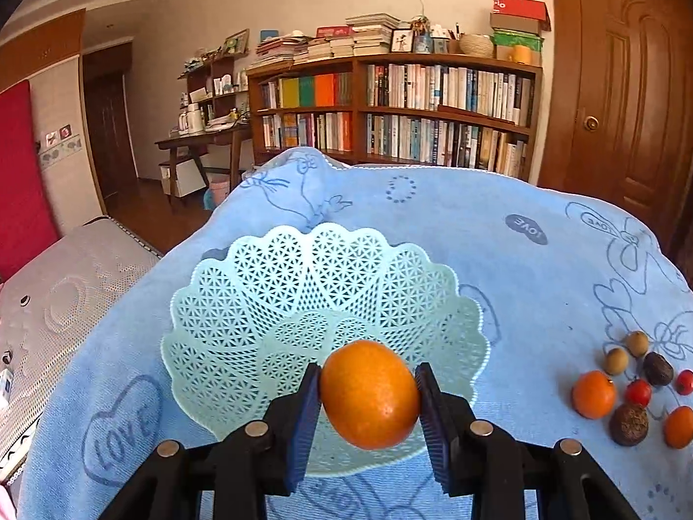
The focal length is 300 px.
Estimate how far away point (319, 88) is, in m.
1.36
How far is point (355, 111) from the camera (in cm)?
126.9
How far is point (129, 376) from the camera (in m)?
0.14
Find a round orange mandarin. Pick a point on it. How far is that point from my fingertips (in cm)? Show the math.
Where the fingertips would meet: at (365, 374), depth ≈ 13.1 cm
Round orange mandarin: at (370, 395), depth ≈ 9.9 cm
Forward = object depth - fingertip depth = 9.9 - 13.1 = -3.2 cm
Right of the fingertips ≈ 0.2 cm
Down from the fingertips ≈ -0.1 cm
Distance = sqrt(forward^2 + right^2 + down^2) = sqrt((-3.2)^2 + 0.2^2 + (-0.1)^2) = 3.2 cm
